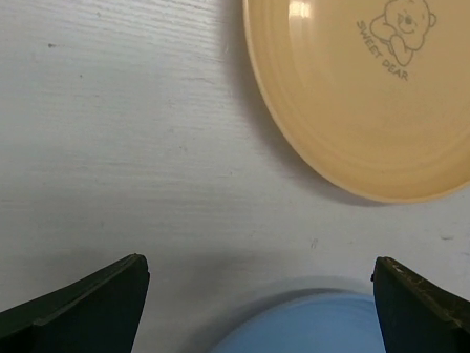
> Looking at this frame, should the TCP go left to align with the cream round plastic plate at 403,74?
no
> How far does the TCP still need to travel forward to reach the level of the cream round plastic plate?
137 millimetres
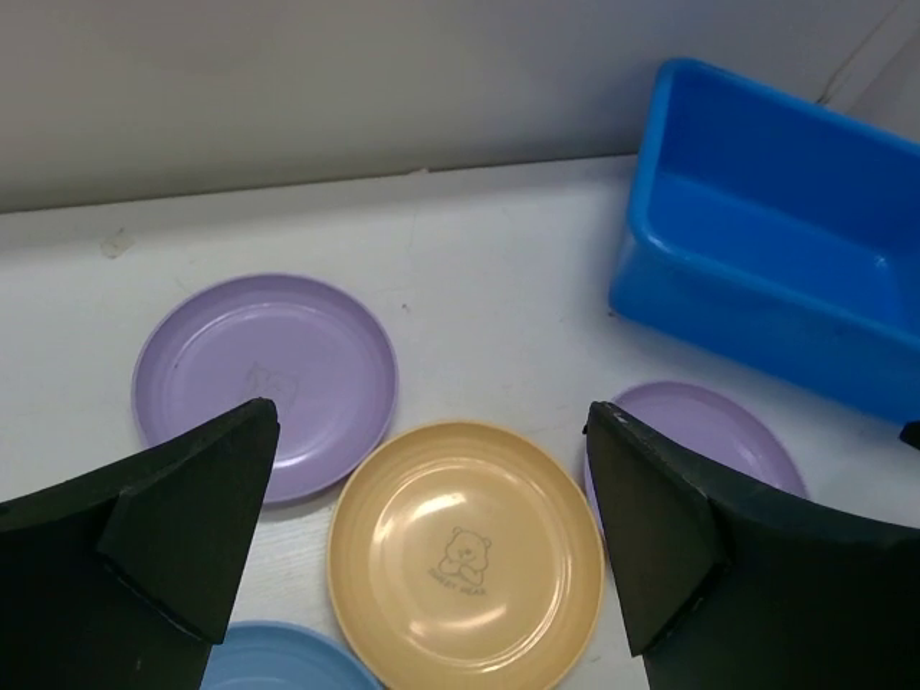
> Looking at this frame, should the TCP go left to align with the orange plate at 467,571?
no
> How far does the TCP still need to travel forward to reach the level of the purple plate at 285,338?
229 millimetres
